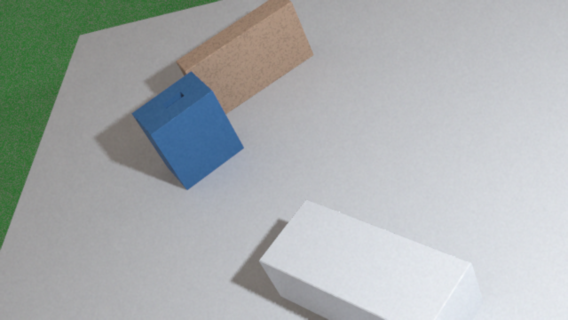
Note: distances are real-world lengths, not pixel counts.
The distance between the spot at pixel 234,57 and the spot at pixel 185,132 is 4.1 inches.
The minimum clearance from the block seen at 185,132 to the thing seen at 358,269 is 6.0 inches.
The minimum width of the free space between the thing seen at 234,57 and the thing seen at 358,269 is 8.3 inches.
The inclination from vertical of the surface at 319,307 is 0 deg.
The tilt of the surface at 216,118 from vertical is 0 deg.
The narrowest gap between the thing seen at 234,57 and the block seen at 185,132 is 0.6 inches.
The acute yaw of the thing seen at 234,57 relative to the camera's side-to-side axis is 30 deg.
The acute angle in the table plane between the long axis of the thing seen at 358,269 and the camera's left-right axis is 38 deg.
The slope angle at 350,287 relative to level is 0 deg.
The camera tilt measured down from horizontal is 43 deg.
